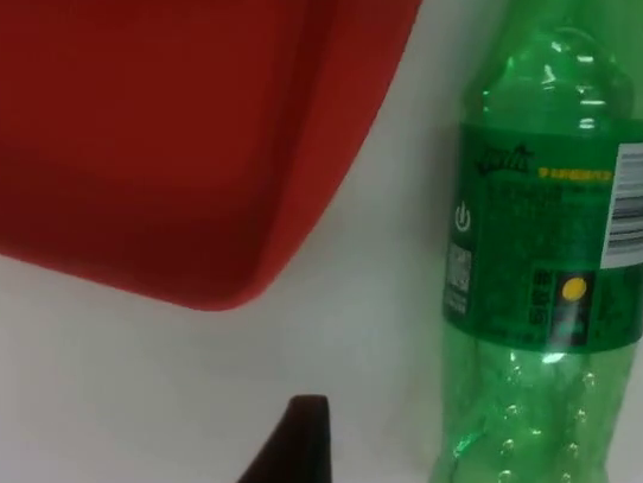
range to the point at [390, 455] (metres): 0.28
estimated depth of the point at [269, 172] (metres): 0.26
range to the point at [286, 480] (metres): 0.09
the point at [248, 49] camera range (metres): 0.25
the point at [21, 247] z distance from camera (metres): 0.27
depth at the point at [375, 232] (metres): 0.26
